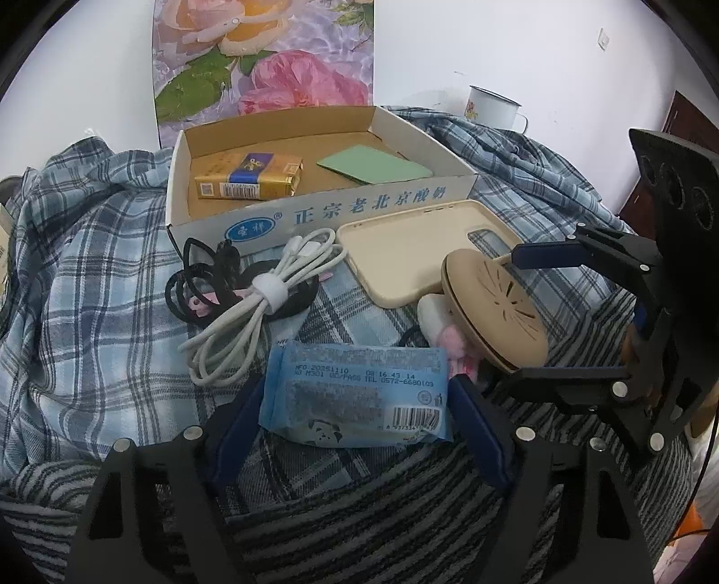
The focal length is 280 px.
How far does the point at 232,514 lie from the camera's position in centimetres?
7.6

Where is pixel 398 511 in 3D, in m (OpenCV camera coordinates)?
(0.015, 0.079, 0.082)

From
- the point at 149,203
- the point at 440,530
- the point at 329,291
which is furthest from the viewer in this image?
the point at 149,203

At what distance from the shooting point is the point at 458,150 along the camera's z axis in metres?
0.298

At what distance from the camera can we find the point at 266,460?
100 mm

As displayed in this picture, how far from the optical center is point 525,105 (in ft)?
1.603

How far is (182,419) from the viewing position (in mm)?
104

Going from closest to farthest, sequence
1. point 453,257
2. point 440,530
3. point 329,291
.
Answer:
point 440,530
point 453,257
point 329,291

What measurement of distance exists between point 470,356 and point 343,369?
0.214 feet

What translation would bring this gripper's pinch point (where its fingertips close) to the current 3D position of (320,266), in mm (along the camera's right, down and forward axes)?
(-22, -56, 24)

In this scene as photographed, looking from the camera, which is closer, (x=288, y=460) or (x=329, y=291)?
(x=288, y=460)

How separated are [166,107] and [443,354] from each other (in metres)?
0.384

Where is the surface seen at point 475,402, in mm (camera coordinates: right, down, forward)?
(41, 35, 86)

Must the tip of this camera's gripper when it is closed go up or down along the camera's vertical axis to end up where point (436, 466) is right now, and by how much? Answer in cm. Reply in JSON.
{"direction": "down", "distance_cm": 3.4}

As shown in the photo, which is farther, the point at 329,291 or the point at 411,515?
the point at 329,291

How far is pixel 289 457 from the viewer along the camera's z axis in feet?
0.343

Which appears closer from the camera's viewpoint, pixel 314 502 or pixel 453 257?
pixel 314 502

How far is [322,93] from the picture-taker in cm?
28.4

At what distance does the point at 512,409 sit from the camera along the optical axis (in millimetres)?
114

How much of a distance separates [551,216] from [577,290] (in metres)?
0.119

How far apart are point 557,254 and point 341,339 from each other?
0.152 metres

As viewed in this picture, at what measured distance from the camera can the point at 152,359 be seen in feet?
0.395

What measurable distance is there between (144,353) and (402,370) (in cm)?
14.2

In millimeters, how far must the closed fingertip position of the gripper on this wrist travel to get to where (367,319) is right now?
35

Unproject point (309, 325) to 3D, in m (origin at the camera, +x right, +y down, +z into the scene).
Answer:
(-0.027, 0.012, 0.146)

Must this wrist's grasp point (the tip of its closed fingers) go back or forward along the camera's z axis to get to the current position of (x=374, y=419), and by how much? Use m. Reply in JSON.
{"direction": "back", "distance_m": 0.035}

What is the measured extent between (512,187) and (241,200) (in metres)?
0.304
